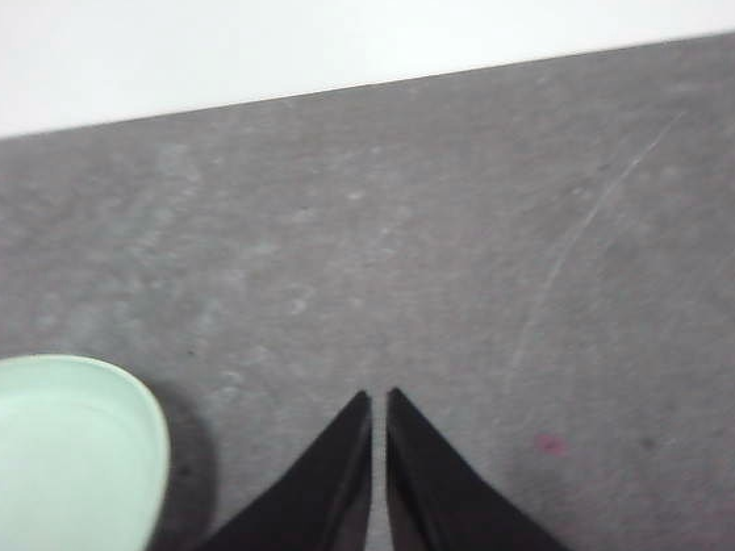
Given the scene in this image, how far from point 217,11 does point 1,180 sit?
286 mm

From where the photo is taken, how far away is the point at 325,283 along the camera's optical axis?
37.1 centimetres

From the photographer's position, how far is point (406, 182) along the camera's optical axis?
471 millimetres

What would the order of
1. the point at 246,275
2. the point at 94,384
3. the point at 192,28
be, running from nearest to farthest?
the point at 94,384
the point at 246,275
the point at 192,28

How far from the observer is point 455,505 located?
0.078 metres

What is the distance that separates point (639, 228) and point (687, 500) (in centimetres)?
19.1

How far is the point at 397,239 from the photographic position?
401mm

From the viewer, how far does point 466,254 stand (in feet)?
1.221

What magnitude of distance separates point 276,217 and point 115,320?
13.9 centimetres

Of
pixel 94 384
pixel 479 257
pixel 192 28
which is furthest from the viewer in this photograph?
pixel 192 28

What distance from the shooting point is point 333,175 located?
0.503 meters

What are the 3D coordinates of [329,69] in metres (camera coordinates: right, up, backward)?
(-0.044, 0.237, -0.678)

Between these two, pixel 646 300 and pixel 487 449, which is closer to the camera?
pixel 487 449

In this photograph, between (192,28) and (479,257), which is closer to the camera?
(479,257)

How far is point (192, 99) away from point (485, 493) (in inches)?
27.69

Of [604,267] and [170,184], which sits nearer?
[604,267]

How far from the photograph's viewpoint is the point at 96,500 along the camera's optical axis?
263 mm

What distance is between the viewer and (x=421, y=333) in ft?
1.044

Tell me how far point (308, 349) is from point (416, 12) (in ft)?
1.508

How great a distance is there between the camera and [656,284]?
0.318 m

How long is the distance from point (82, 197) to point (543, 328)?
0.436m

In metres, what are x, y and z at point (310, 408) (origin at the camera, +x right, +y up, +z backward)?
(-0.027, -0.064, -0.287)

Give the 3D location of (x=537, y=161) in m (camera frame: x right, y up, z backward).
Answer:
(0.133, 0.090, -0.463)
